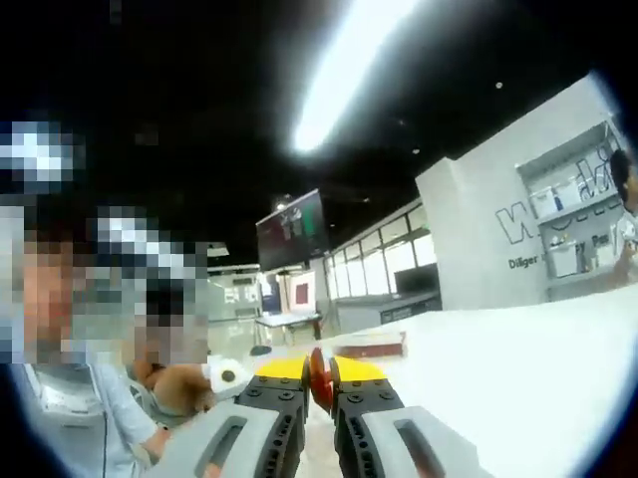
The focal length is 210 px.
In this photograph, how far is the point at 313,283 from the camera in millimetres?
1107

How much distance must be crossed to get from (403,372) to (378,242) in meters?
4.586

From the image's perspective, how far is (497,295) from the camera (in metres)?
1.829

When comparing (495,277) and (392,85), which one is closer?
(392,85)

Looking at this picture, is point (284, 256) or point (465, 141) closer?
point (284, 256)

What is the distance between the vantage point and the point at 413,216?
383.8 centimetres

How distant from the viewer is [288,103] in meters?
1.589

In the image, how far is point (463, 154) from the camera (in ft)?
7.135

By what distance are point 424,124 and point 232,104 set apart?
6.790 ft

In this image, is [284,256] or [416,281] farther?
[416,281]

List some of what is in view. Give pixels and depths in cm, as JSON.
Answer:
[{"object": "red coffee pouch", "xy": [317, 375], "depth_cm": 9.0}]

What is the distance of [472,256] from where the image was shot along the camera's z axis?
2.130 m

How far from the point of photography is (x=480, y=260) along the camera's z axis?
2020 millimetres

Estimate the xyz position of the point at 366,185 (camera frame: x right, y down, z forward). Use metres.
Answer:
(0.734, -1.145, 3.180)

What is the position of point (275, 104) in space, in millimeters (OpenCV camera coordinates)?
(-422, -1451, 1576)

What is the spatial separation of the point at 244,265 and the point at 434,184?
4.949 m

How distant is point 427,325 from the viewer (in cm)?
92.0

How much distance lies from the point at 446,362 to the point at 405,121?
7.787ft
